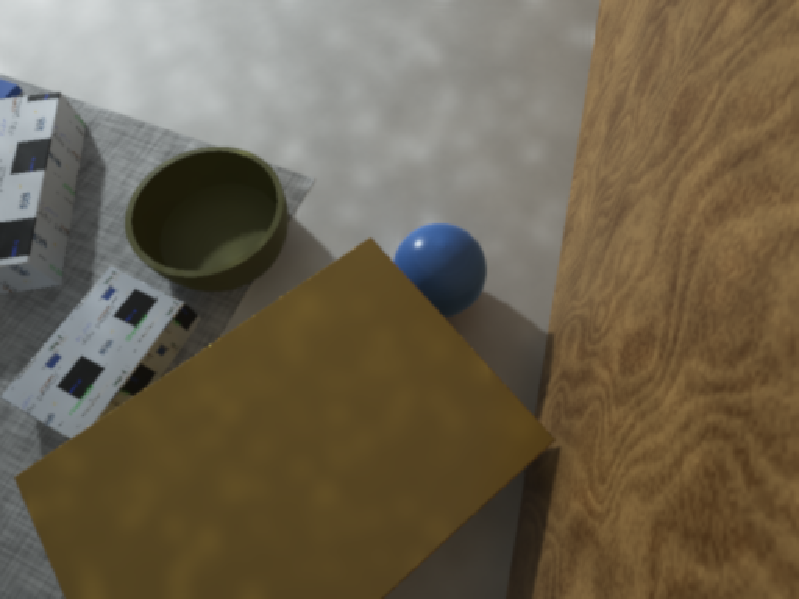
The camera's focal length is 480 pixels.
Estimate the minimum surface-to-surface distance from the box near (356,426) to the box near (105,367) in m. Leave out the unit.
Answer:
0.018
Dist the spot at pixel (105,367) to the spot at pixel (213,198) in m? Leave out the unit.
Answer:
0.158
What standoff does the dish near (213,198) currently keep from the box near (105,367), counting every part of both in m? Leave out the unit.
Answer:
0.010
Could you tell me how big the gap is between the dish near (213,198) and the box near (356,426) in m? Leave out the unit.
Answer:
0.059
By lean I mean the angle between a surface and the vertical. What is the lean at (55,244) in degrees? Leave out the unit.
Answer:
0
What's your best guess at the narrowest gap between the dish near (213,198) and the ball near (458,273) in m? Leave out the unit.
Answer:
0.088
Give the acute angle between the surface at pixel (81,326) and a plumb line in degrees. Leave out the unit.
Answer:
90
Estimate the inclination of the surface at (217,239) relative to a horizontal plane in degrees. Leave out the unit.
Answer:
0
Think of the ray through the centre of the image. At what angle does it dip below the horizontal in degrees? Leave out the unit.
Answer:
65
